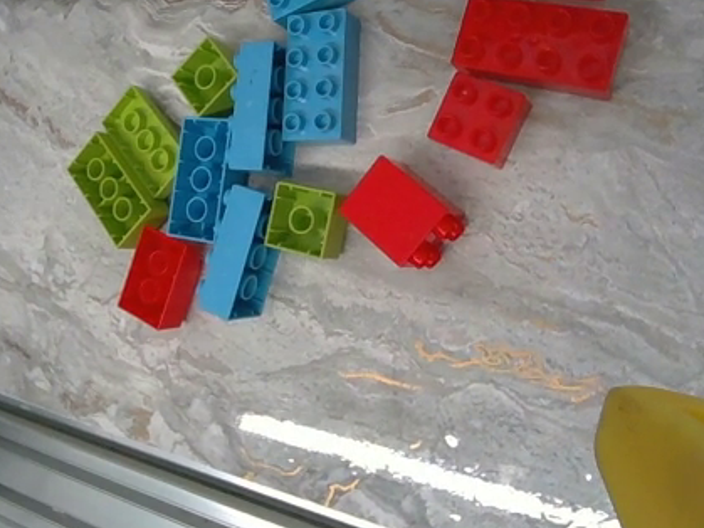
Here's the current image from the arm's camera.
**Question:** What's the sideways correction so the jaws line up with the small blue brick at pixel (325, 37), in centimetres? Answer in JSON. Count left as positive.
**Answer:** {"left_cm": -2.7}

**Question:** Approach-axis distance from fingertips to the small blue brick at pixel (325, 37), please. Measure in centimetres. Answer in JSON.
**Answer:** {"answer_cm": 24.7}

